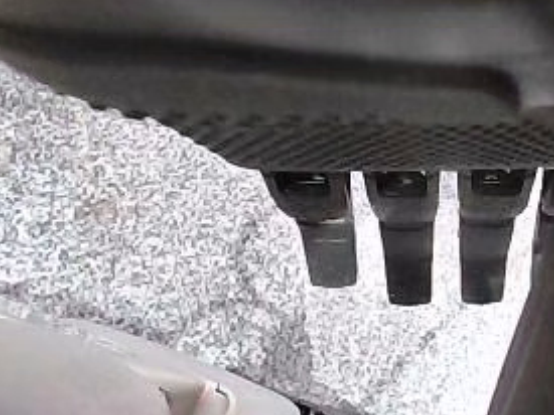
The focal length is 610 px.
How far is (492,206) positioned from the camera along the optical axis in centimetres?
14.8

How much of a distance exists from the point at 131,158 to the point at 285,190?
1.493ft

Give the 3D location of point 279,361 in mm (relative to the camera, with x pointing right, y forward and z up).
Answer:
(-2, 516, -127)

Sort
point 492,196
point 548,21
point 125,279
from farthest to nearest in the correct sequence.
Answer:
point 125,279 > point 492,196 > point 548,21

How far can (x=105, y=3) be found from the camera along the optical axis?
57 mm

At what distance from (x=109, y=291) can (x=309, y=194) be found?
42.6 centimetres

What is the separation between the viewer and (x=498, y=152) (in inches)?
3.58

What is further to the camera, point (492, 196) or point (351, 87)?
point (492, 196)

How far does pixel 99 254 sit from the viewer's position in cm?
55.6

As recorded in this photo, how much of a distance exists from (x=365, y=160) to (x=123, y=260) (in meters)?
0.474

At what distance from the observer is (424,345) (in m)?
0.517

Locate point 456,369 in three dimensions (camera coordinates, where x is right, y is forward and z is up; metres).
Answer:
(0.151, 0.508, -0.138)

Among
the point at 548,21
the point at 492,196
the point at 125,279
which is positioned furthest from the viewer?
the point at 125,279

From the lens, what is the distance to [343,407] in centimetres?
49.2

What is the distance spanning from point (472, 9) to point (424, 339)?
0.498 m

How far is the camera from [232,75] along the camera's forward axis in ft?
0.202

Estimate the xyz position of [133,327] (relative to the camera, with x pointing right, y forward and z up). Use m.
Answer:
(-0.113, 0.533, -0.099)

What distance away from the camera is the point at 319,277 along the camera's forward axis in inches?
7.57

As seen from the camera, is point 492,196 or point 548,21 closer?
point 548,21

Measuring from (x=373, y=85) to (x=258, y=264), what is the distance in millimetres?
492

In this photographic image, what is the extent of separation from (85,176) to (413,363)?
310 millimetres

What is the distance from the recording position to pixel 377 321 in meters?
0.526

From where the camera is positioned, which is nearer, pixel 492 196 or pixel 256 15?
pixel 256 15
